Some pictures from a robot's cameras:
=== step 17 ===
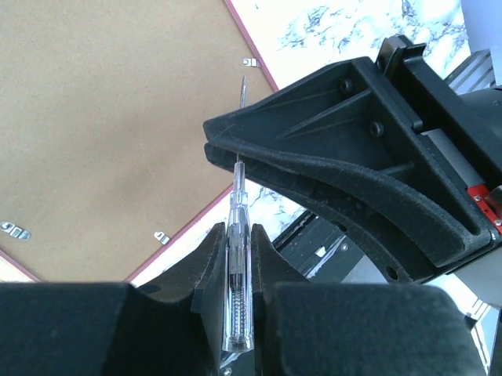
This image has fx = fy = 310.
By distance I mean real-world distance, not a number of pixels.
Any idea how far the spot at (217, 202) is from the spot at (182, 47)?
162 mm
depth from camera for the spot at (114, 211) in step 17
292 mm
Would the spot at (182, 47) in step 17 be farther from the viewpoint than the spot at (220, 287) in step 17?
Yes
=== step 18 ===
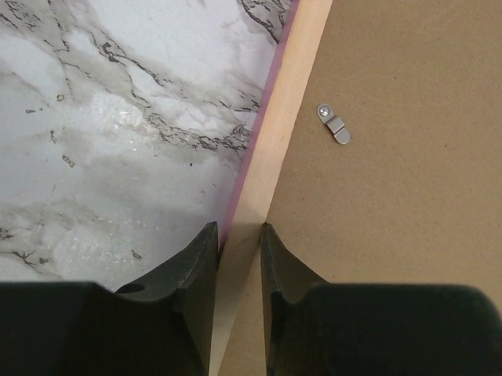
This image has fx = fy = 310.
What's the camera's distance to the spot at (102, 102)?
141 mm
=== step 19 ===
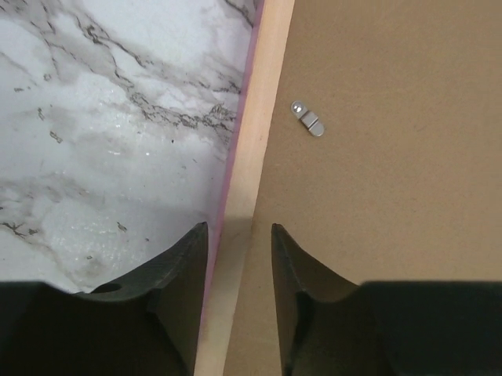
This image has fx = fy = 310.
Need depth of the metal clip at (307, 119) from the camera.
164 mm
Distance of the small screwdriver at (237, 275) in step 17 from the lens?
121 mm
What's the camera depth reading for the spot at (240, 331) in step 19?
169 mm
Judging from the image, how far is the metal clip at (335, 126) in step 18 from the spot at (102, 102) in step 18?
114 mm
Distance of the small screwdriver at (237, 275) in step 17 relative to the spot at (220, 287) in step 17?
14 mm
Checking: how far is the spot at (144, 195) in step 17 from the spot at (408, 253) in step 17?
246 mm
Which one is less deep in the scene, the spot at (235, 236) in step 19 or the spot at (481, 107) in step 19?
The spot at (235, 236) in step 19
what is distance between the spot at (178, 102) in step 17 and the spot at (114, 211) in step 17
124 mm
